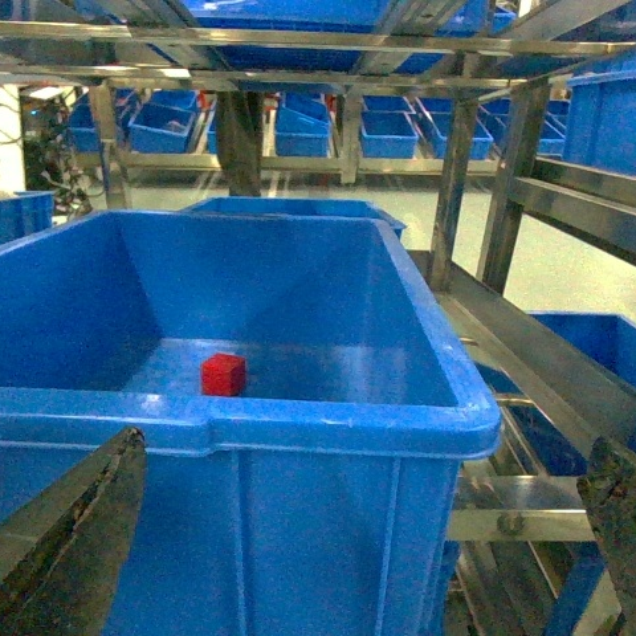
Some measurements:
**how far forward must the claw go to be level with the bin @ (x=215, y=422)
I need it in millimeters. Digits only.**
84

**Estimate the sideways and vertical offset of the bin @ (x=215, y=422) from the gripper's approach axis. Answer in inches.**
left 2.0, down 2.5

